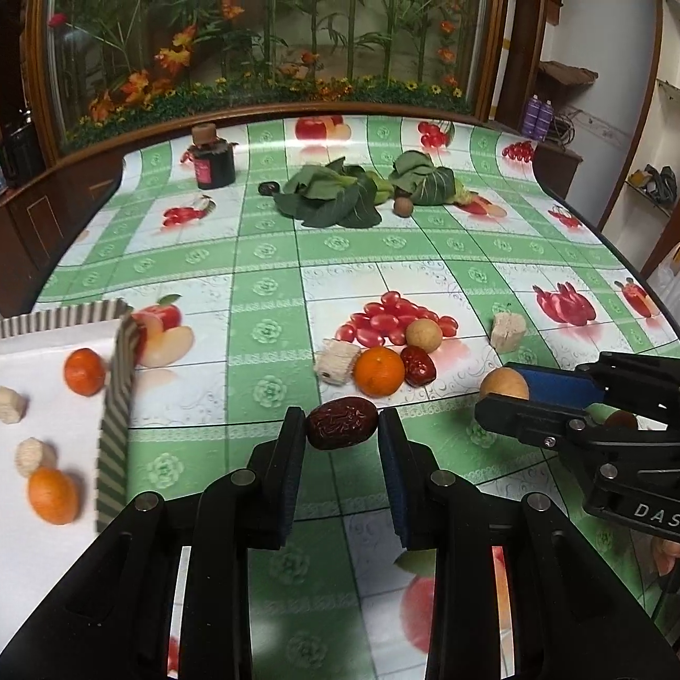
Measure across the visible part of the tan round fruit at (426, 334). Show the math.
Physical size ≈ 2.5 cm
Opposite edges: (407, 327), (441, 341)
Size in the image = √((441 - 407)² + (341 - 327)²) = 37 px
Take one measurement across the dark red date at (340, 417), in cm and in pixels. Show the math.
Physical size ≈ 1.9 cm
Opposite edges: (337, 399), (346, 446)
Size in the image = √((346 - 337)² + (446 - 399)²) = 48 px
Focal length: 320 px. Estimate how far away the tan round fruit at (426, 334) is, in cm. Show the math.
Distance = focal length · physical size / size in the image = 320 · 2.5 / 37 = 21.6 cm
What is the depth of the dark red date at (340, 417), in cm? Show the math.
Distance = focal length · physical size / size in the image = 320 · 1.9 / 48 = 12.7 cm
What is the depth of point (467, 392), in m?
0.203
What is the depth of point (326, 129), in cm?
44.0
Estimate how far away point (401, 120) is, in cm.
43.9
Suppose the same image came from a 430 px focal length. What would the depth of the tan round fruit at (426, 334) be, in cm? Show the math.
Distance = focal length · physical size / size in the image = 430 · 2.5 / 37 = 29.1 cm
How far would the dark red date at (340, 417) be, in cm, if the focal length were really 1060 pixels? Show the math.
Distance = focal length · physical size / size in the image = 1060 · 1.9 / 48 = 42.0 cm
